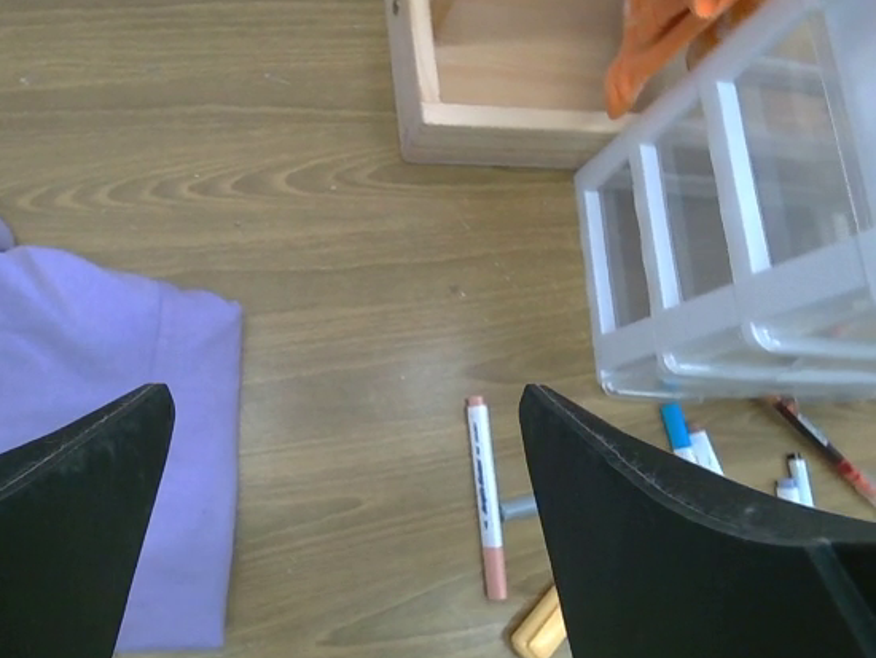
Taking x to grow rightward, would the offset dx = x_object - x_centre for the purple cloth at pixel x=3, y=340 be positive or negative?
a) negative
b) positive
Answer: a
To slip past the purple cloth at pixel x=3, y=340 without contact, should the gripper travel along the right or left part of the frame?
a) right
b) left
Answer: a
